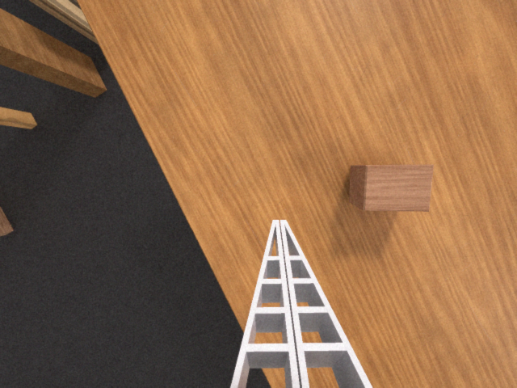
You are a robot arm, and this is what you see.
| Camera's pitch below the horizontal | 79° |
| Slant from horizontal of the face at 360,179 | 90° |
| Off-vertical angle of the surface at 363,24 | 90° |
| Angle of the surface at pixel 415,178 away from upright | 90° |
